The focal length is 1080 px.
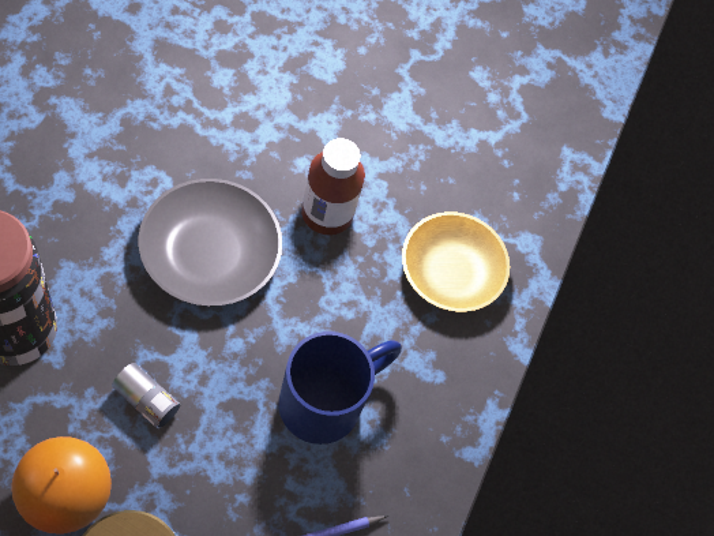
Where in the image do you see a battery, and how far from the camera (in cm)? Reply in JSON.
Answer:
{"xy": [146, 394], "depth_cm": 84.1}

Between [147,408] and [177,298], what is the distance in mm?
96

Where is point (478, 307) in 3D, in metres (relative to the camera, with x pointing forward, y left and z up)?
(0.917, -0.104, -0.034)

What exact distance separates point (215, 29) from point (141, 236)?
0.24 meters

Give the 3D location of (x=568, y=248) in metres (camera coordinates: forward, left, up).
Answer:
(0.982, -0.193, 0.017)

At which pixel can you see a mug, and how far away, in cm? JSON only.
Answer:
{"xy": [330, 385], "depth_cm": 88.9}

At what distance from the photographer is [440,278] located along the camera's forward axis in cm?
94.6

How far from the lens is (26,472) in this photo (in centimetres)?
77.1

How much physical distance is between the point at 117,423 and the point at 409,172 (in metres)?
0.34

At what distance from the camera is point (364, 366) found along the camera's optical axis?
0.84 meters

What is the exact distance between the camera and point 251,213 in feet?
3.08

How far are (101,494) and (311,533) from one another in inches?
6.42

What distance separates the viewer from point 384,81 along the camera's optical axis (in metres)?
1.03

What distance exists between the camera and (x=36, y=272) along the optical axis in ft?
2.50

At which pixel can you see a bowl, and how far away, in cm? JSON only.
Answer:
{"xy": [455, 262], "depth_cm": 95.5}

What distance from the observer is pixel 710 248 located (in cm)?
187.3

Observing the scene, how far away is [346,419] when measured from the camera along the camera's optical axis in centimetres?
82.3
